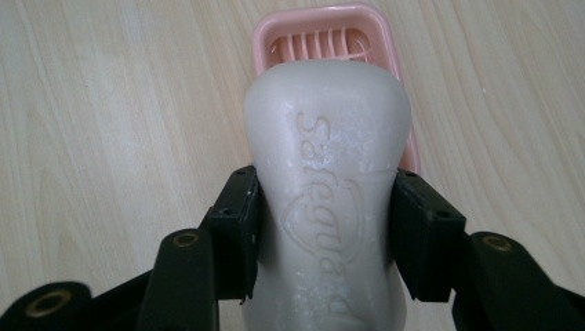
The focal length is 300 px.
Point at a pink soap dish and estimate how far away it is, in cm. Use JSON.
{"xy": [340, 31], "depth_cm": 18.3}
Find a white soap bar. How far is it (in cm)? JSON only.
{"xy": [327, 106], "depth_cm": 7.0}
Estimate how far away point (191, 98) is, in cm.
20.1
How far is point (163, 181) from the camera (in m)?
0.194
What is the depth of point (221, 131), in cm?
20.0
